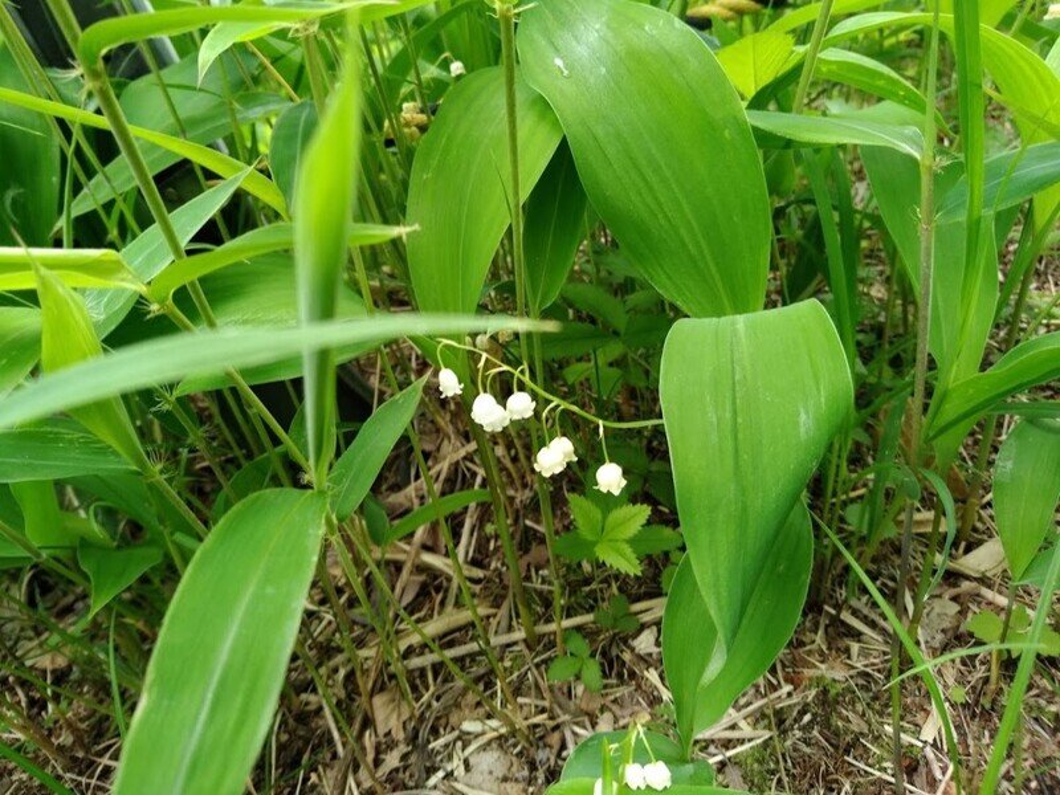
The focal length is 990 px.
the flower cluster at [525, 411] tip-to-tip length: 81 millimetres
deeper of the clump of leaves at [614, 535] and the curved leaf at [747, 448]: The clump of leaves
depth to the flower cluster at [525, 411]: 369 millimetres
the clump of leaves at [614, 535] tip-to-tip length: 53 millimetres
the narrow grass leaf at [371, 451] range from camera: 372 millimetres
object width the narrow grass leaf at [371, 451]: 14 millimetres
